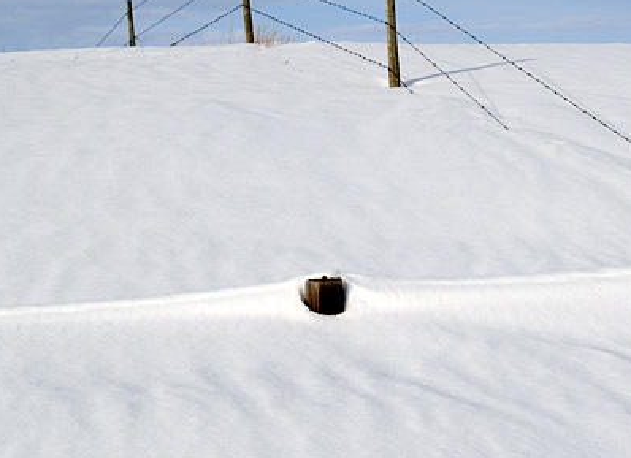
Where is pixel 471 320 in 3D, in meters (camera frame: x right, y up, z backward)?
(1.00, -0.59, -6.23)

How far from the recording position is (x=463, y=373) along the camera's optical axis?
546cm

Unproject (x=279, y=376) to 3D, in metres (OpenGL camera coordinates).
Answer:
(-0.19, -0.80, -5.42)

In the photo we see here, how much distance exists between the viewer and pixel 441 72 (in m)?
13.1

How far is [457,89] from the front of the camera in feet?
39.4

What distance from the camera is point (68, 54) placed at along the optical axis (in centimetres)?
1513

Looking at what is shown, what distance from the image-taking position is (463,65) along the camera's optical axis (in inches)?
540

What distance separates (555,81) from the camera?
12880mm

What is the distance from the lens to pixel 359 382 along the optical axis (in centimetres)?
531

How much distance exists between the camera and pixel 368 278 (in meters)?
6.52

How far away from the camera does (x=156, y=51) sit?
1509 centimetres

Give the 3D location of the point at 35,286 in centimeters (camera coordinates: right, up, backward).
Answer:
(-187, -38, -679)
